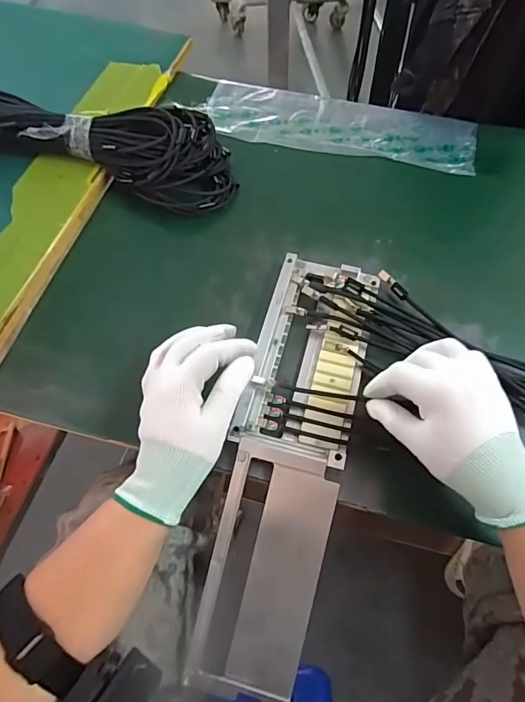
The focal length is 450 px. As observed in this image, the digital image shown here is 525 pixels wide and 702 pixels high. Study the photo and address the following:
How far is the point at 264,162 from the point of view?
1.780 feet

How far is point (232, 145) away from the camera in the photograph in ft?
1.804

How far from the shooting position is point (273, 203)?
1.764 feet

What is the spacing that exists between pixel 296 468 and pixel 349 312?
153 mm

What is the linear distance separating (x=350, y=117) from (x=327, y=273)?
24.4cm

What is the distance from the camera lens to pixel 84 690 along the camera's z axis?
281mm

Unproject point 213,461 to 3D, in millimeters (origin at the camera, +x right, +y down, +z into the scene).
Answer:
(-37, 84, 345)

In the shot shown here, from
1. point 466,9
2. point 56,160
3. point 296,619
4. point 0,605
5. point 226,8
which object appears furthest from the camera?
point 226,8

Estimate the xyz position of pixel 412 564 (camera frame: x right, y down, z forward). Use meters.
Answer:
(0.299, 0.423, 0.886)

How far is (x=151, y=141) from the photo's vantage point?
48.5 centimetres

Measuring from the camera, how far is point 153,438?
0.341 meters

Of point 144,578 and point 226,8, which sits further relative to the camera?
point 226,8

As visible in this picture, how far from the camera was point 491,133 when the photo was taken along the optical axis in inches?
21.58

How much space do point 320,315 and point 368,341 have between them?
0.173 ft

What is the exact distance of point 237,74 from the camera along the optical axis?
2.018 metres

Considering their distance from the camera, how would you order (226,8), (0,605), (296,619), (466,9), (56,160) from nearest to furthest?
1. (0,605)
2. (296,619)
3. (466,9)
4. (56,160)
5. (226,8)

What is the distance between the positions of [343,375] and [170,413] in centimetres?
15.8

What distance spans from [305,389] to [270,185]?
26.9cm

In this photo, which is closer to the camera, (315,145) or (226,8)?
(315,145)

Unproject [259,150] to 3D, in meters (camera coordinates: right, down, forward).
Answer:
(-0.003, -0.245, 0.550)

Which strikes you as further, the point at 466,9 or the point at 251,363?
the point at 466,9

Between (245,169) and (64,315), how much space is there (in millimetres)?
267

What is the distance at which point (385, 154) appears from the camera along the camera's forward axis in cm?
52.7
